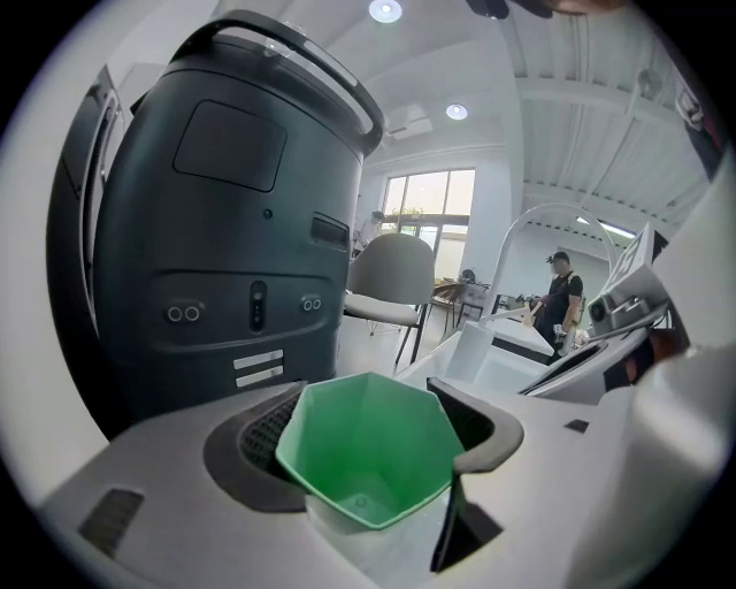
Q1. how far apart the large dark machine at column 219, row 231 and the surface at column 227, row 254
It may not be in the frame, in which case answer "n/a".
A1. About 35 millimeters

